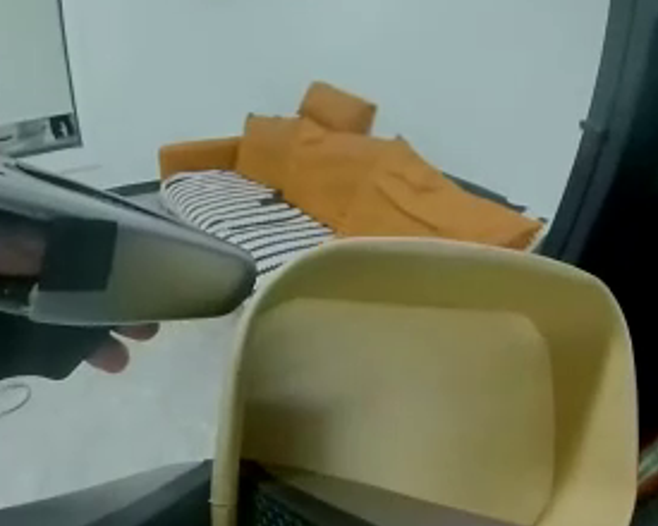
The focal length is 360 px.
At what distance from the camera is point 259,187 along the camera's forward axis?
164.0 centimetres

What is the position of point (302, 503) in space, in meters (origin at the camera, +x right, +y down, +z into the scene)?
(-0.004, 0.058, 0.077)

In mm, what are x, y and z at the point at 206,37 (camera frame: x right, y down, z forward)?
(-711, -1459, 2004)

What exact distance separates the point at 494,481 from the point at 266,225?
48.13 inches

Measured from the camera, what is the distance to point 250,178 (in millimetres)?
1734

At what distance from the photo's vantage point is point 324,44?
1422 mm

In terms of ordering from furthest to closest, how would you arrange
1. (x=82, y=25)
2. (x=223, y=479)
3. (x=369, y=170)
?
(x=82, y=25)
(x=369, y=170)
(x=223, y=479)

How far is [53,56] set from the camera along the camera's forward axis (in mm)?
1674

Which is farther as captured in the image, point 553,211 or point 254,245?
point 254,245

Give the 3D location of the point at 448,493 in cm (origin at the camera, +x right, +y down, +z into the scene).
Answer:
(5.5, 9.7, 14.1)

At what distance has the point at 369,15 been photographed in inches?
48.20

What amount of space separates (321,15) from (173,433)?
5.511 feet

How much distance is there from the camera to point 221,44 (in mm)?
2011

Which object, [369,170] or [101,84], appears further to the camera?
[101,84]

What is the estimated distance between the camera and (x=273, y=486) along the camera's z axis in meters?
0.086

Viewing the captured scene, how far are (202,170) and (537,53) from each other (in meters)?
1.526

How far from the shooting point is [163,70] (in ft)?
6.560

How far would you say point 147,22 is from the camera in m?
1.813

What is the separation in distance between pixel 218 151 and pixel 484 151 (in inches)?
50.64

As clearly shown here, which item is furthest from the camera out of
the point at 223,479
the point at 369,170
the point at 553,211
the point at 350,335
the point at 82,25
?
the point at 82,25

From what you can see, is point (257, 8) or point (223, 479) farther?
point (257, 8)

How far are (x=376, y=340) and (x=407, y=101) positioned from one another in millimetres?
1256

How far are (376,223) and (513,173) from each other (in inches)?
16.29
